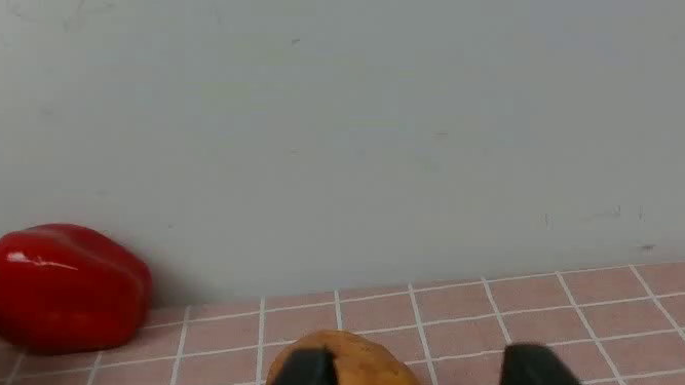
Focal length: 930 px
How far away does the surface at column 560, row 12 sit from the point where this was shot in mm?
524
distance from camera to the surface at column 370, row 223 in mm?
582
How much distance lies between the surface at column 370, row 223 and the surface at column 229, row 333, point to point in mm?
109
